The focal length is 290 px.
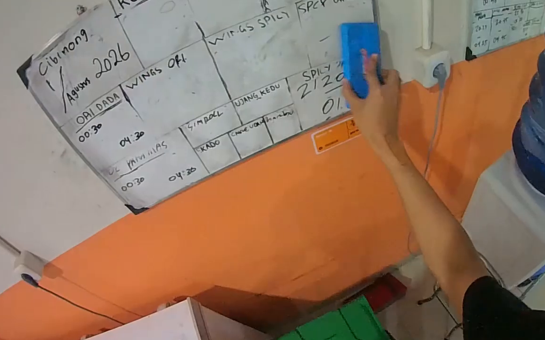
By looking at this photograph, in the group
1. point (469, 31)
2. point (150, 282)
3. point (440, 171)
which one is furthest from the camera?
point (440, 171)

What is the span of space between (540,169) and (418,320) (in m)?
1.075

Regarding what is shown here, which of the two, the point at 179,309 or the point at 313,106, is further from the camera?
the point at 179,309

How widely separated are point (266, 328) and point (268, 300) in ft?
0.837

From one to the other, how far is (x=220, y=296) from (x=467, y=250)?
3.200 ft

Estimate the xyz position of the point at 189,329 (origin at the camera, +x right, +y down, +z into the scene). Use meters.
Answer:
(-0.248, 0.440, 0.703)

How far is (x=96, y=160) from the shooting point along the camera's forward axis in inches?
18.52

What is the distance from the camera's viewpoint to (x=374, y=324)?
823 millimetres

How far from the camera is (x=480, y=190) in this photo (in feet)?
2.025

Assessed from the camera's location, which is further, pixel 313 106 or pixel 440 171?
pixel 440 171

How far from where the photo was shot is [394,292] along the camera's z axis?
126.5cm

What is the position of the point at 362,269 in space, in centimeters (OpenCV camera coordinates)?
(40.2, 46.0, 122.3)

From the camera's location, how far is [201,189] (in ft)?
2.031

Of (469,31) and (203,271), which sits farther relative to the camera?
(203,271)

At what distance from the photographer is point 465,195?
1.091 metres

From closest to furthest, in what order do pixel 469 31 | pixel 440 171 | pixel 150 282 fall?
pixel 469 31 < pixel 150 282 < pixel 440 171

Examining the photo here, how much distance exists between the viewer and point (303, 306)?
50.48 inches

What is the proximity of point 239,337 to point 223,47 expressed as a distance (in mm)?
867

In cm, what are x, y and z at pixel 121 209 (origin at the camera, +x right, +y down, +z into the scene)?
(-33.1, 8.4, 56.6)

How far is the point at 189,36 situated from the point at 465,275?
527 mm

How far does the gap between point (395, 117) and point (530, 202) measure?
16.88 inches

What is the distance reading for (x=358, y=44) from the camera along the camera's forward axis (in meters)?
0.450

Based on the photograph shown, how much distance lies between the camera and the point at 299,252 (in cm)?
92.5
